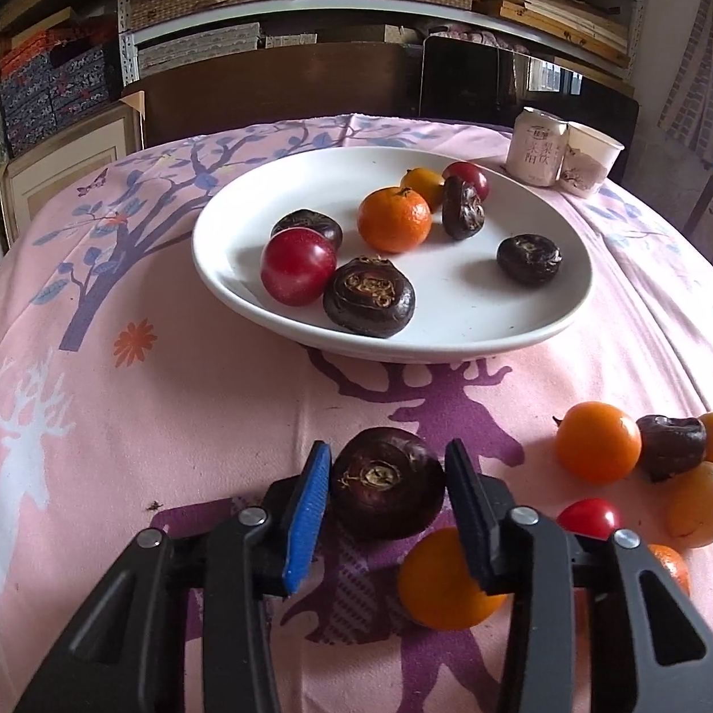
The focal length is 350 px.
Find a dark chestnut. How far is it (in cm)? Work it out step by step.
Location: (367, 296)
Edge pixels: (328, 281), (414, 310)
Size in pixels = sqrt((414 - 328)^2 + (310 - 281)^2) = 91 px
Physical size ≈ 4.2 cm
Depth = focal length * physical size / size in pixels = 350 * 4.2 / 91 = 16.2 cm
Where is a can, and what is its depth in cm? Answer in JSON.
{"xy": [539, 136], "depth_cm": 30.0}
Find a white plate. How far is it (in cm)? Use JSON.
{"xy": [469, 311], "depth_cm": 18.6}
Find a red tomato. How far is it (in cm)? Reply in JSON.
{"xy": [298, 260], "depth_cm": 15.3}
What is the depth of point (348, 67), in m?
0.770
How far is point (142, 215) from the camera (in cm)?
25.5
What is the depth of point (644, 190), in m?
1.085
